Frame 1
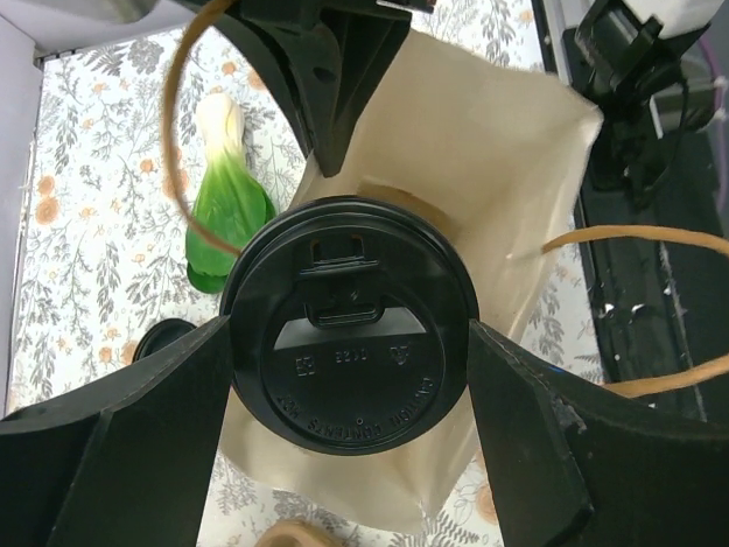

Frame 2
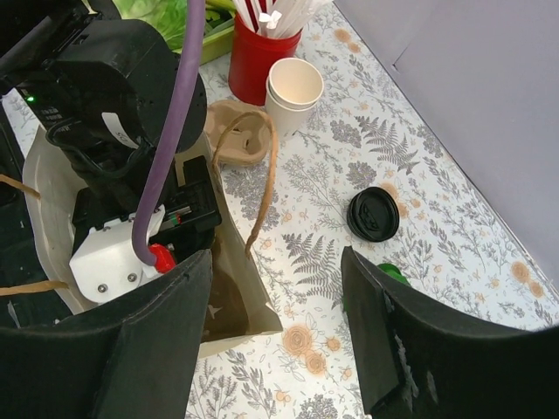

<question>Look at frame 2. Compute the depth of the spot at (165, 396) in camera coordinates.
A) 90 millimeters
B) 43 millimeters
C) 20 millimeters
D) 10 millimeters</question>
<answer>A) 90 millimeters</answer>
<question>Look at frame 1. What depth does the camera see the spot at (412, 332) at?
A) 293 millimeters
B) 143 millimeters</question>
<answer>B) 143 millimeters</answer>
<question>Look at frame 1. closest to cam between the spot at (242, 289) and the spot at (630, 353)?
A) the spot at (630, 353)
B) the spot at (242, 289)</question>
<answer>B) the spot at (242, 289)</answer>
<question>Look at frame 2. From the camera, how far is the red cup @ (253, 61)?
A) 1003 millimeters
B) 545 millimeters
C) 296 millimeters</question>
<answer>B) 545 millimeters</answer>
